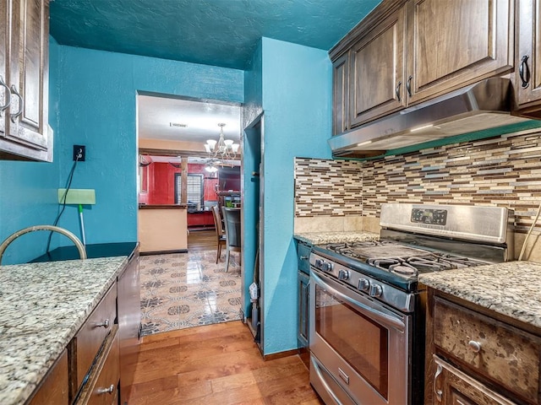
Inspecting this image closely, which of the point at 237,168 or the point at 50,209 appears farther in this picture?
the point at 237,168

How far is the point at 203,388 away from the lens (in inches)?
64.1

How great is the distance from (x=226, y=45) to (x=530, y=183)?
1.99 meters

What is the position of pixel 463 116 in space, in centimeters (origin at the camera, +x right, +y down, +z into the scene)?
(76, -34, 106)

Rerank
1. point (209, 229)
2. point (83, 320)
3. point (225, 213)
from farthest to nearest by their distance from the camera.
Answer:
1. point (209, 229)
2. point (225, 213)
3. point (83, 320)

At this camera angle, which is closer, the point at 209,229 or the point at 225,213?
the point at 225,213

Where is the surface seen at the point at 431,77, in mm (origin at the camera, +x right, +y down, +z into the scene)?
(757, -590, 1258)

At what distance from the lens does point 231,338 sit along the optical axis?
2.17 m

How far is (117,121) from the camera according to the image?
2057mm

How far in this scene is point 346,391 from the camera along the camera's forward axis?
1300mm

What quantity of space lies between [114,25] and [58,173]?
1088 mm

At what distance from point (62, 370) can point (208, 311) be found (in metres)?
2.17

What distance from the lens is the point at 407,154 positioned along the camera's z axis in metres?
1.79

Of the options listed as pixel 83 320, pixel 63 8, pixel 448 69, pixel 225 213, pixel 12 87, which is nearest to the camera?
pixel 83 320

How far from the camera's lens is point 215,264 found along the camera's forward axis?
4430mm

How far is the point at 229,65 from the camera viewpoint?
2289 millimetres

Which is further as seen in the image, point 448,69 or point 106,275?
point 448,69

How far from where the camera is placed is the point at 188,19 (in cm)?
168

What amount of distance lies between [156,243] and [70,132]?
11.2ft

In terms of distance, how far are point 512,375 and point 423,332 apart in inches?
12.6

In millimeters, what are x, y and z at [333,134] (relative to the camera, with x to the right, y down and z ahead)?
(474, -513, 2016)

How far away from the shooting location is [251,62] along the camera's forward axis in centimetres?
217

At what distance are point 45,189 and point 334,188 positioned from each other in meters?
1.98
